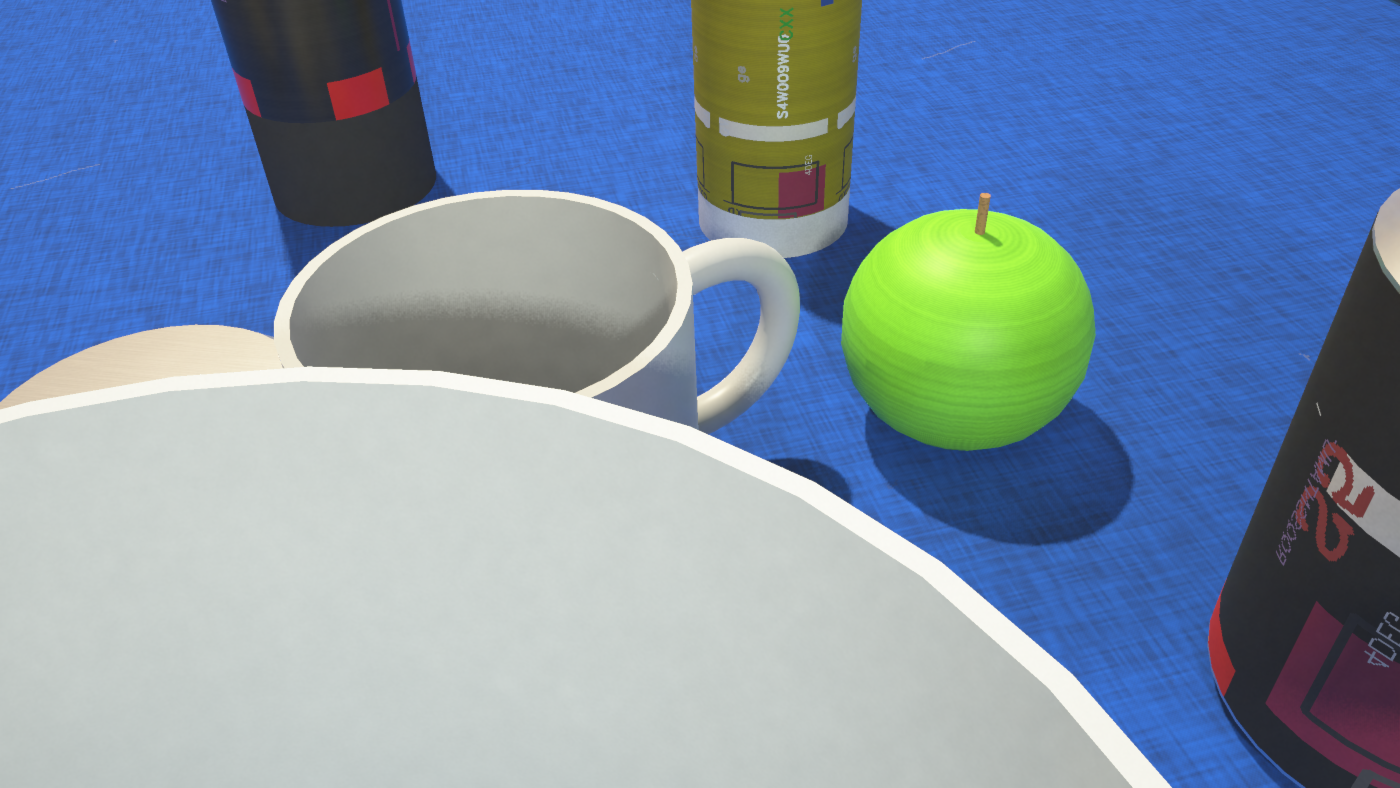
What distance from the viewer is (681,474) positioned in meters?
0.14

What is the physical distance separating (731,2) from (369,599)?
21.8 centimetres

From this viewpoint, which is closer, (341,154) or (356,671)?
(356,671)

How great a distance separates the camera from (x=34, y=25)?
55.6 centimetres

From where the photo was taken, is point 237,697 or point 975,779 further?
point 237,697

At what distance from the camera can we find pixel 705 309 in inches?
13.81

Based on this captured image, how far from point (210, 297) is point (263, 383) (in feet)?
0.81

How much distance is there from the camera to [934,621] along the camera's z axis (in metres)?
0.12

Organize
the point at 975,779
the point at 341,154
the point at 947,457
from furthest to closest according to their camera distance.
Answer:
the point at 341,154
the point at 947,457
the point at 975,779

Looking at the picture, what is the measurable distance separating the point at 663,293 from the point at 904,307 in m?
0.06

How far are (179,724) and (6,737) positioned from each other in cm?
2.4

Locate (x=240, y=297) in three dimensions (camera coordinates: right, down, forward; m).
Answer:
(-0.150, -0.032, 0.364)

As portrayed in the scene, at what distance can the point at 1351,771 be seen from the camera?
20.4 cm

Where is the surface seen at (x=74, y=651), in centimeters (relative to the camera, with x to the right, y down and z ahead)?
(-9.1, 3.8, 16.2)

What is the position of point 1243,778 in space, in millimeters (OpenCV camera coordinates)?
(108, 77, 222)

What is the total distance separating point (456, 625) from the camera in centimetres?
17.1

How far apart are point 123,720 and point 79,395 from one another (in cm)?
6.0

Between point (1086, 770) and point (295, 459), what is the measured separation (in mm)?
106

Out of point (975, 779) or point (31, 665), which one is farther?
point (31, 665)

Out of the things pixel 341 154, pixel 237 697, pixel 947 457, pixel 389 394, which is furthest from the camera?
pixel 341 154

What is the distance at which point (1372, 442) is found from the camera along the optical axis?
177 mm

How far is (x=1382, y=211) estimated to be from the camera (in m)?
0.18

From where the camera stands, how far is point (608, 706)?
0.17m
